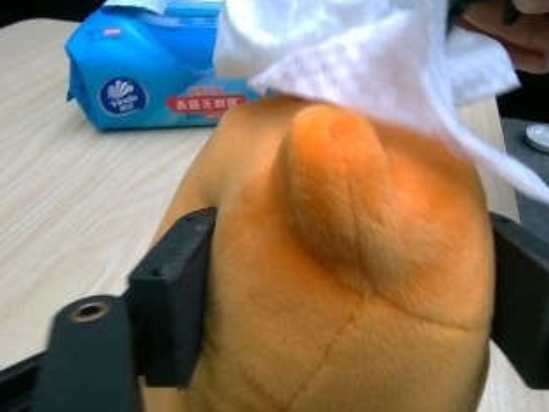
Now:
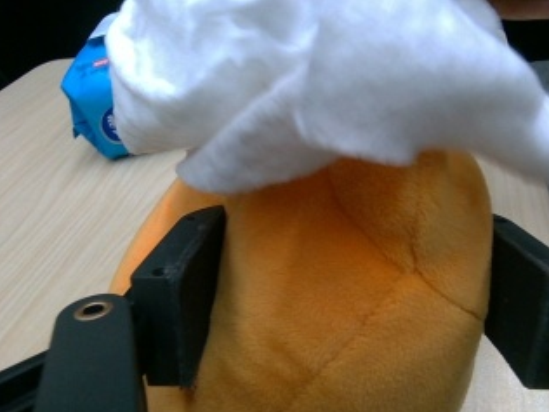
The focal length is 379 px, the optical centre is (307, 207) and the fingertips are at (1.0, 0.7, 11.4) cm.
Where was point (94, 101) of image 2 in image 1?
[98, 68]
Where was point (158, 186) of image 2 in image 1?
[150, 166]
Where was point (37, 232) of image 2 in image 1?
[10, 190]
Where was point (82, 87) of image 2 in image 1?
[88, 51]
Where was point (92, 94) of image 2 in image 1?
[98, 60]
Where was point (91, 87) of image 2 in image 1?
[98, 53]
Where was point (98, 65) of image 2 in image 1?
[109, 33]
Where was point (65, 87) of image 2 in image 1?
[69, 48]
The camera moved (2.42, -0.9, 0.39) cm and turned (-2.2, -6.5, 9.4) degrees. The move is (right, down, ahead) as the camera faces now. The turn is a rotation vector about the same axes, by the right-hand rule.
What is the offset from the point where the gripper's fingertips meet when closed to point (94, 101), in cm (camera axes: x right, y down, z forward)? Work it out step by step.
In image 1: (98, 68)
Lens distortion: small
Corrected for the turn = (98, 68) rotated by (2.2, 6.5, -9.4) degrees = (129, 91)
Parallax in x = 129 − 94 = 35 px
Pixels from centre = 129 − 307 = -178 px
Depth = (focal length × move right − pixels from centre × move ahead) / parallax = (379 × 2.42 − (-178) × 0.39) / 35 = (917.18 − (-69.42)) / 35 = 986.6 / 35 = 28.2 cm
Right of the camera ≈ -16.0 cm
Down from the camera ≈ -7.9 cm
From the fingertips = (right, down, depth) − fingertips = (-16.0, -7.9, 28.2) − (1.0, 0.7, 11.4) = (-17.0, -8.6, 16.8) cm
Would the fingertips close on that exact spot? no
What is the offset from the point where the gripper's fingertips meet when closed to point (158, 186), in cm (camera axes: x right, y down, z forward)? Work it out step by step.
In image 1: (150, 166)
Lens distortion: small
Corrected for the turn = (150, 166) rotated by (2.2, 6.5, -9.4) degrees = (192, 175)
Parallax in x = 192 − 158 = 34 px
Pixels from centre = 192 − 307 = -115 px
Depth = (focal length × move right − pixels from centre × move ahead) / parallax = (379 × 2.42 − (-115) × 0.39) / 34 = (917.18 − (-44.85)) / 34 = 962.03 / 34 = 28.3 cm
Right of the camera = (x − centre x) × depth / focal length = (158 − 307) × 28.3 / 379 = -11.1 cm
Down from the camera = (y − centre y) × depth / focal length = (186 − 207) × 28.3 / 379 = -1.6 cm
From the fingertips = (right, down, depth) − fingertips = (-11.1, -1.6, 28.3) − (1.0, 0.7, 11.4) = (-12.1, -2.3, 16.9) cm
Would the fingertips close on that exact spot? no
